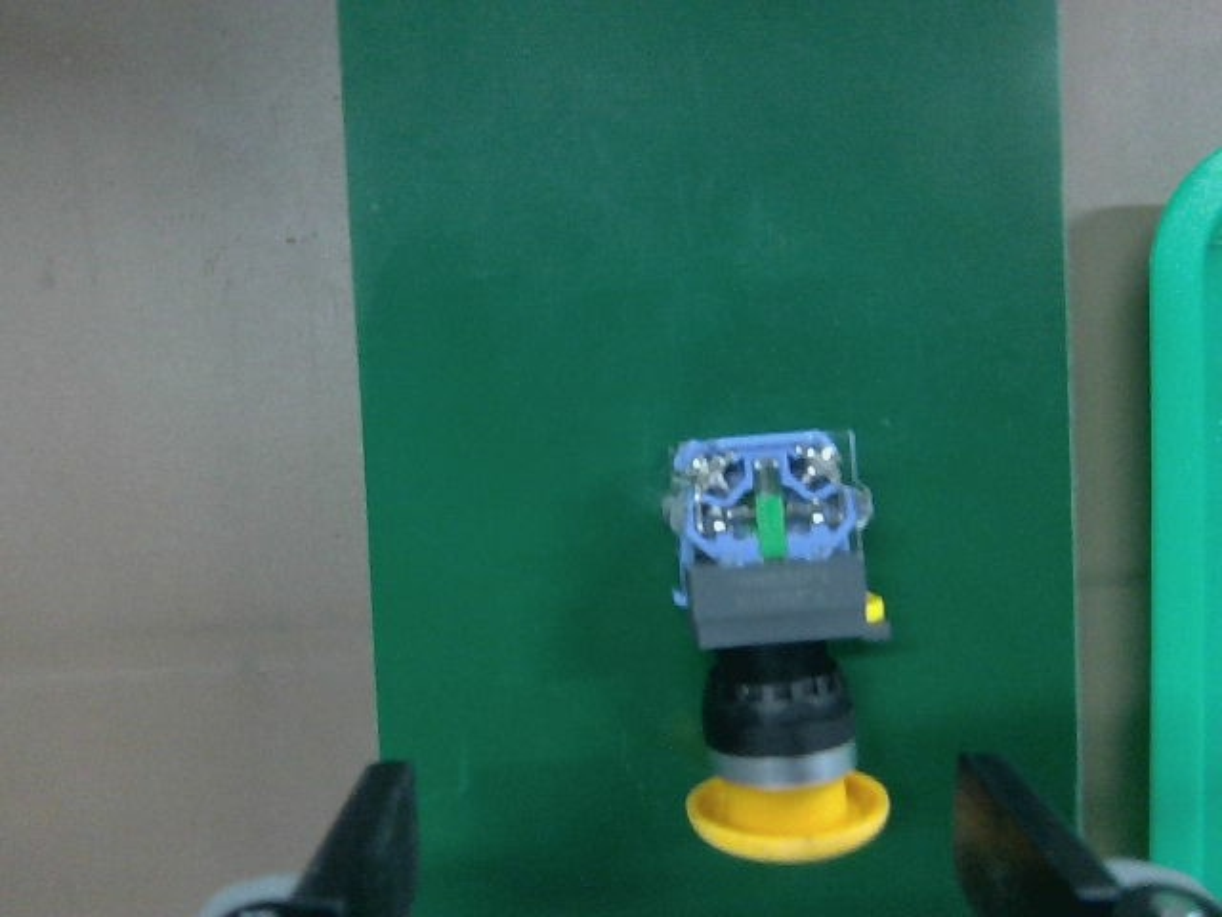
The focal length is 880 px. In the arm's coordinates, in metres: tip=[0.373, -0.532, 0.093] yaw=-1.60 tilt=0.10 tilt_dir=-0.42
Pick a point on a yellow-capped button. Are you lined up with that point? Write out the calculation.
Yellow-capped button: at (770, 631)
Spot straight below the gripper: (670, 743)
Gap right in the image ≈ 0.018 m
Gap up in the image ≈ 0.027 m
Image right, in the arm's axes = (cos(yaw), sin(yaw)) = (cos(-1.60), sin(-1.60)) = (-0.029, -1.000)
Image up, in the arm's axes = (-sin(yaw), cos(yaw)) = (1.000, -0.029)
Move = gap right × image right + gap up × image up = 0.018 × (-0.029, -1.000) + 0.027 × (1.000, -0.029) = (0.026, -0.019) m
Target = tip + move = (0.373, -0.532) + (0.026, -0.019) = (0.399, -0.551) m
Distance to move = √(0.026² + (-0.019)²) = 0.032 m
Lined up (within 0.02 m)? 0.032 ≥ 0.02, so no
